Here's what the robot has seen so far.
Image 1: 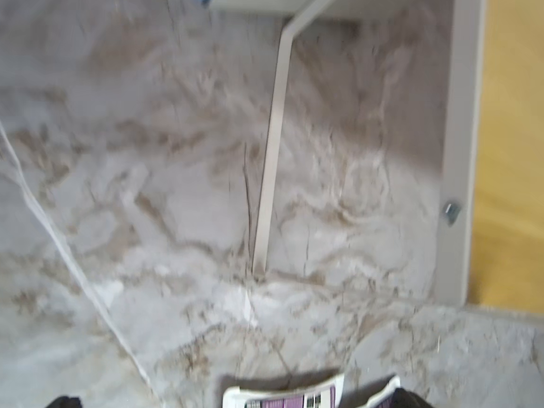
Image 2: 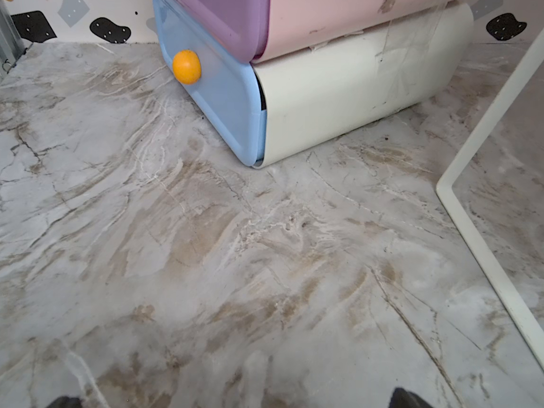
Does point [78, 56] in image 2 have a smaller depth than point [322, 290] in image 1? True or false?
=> False
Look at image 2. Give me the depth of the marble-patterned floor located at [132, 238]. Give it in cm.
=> ~20.4 centimeters
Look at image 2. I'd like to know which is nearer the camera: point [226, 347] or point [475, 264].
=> Point [226, 347]
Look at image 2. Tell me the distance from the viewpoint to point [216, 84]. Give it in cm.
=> ~24.0 centimeters
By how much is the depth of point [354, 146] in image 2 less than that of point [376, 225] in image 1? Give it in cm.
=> 6.3 centimeters
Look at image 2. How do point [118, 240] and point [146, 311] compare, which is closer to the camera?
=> Point [146, 311]
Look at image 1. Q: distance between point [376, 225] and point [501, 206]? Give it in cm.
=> ~19.6 centimeters
